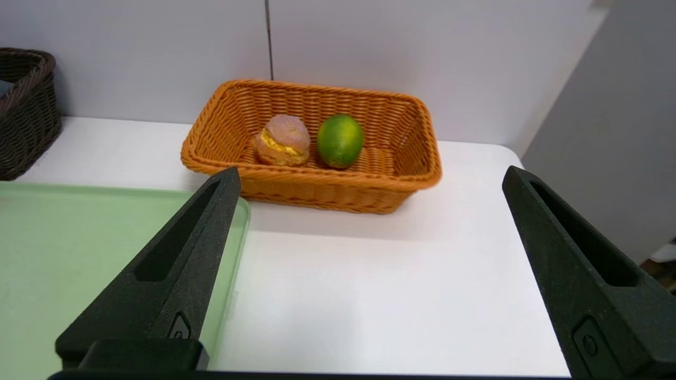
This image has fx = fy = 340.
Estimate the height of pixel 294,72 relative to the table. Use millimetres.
105 mm
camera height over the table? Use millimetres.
335 mm
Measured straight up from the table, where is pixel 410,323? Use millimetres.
0 mm
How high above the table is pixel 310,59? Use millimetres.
127 mm
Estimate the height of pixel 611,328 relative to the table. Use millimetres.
272 mm
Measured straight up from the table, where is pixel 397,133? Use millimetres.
43 mm
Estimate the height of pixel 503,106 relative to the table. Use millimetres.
76 mm
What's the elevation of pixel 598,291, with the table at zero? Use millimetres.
274 mm
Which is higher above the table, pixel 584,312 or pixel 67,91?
pixel 584,312
